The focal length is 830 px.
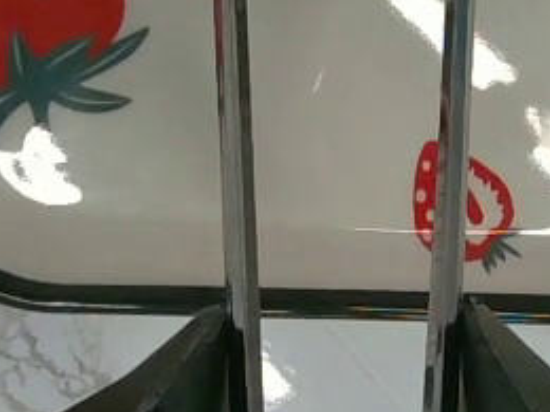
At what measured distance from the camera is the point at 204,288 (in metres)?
0.235

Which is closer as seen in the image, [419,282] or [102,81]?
[102,81]

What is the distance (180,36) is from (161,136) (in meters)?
0.027

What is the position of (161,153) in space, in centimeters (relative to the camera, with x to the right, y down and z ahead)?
(-3.1, -1.4, 23.3)

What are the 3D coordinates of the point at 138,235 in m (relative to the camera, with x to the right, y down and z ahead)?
(-0.038, 0.008, 0.239)

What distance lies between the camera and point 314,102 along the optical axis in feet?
0.761

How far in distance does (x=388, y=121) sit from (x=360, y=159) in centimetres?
1.3

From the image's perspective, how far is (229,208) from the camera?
23.5cm

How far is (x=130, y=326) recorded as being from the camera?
0.252 meters

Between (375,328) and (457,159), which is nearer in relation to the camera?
(457,159)

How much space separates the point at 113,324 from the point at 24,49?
3.27 inches

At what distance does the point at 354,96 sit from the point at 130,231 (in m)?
0.074

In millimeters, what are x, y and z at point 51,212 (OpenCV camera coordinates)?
(-61, 2, 235)

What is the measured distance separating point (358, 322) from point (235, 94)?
0.267 feet

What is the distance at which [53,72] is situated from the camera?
0.224 meters

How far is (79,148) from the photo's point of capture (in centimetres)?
23.0

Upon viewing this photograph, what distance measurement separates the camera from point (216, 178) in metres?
0.236

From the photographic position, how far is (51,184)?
0.233 m

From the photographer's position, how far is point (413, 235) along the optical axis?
0.246m

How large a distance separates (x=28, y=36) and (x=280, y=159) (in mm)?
73
